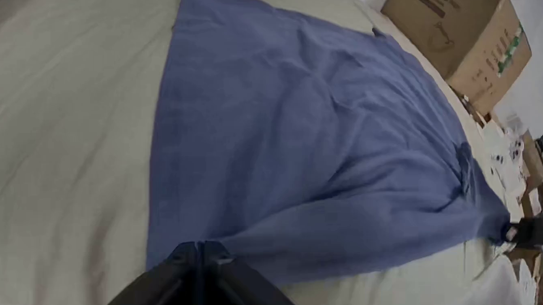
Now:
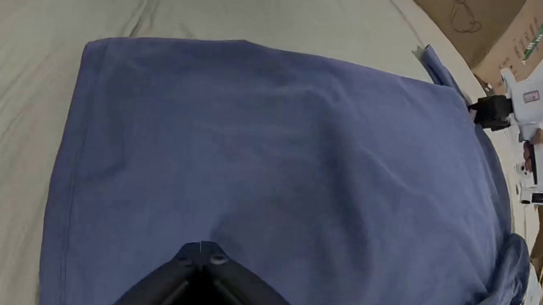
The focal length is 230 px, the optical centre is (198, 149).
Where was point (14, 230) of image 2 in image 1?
[115, 62]
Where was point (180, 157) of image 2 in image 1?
[222, 47]
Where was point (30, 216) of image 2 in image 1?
[129, 57]
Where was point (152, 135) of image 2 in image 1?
[207, 38]
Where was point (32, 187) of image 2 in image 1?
[132, 47]
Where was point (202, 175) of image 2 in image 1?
[234, 55]
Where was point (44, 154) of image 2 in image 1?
[141, 36]
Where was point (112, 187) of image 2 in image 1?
[185, 51]
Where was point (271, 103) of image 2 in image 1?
[270, 39]
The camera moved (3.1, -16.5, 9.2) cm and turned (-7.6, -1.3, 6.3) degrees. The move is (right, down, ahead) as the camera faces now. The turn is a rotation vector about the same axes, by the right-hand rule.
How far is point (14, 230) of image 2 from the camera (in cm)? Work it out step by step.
Same point in image 1: (115, 62)
Lens distortion: too large to triangulate
Depth ≈ 11.7 cm
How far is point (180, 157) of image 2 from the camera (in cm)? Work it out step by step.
Same point in image 1: (222, 47)
Lens distortion: too large to triangulate
Depth ≈ 14.9 cm
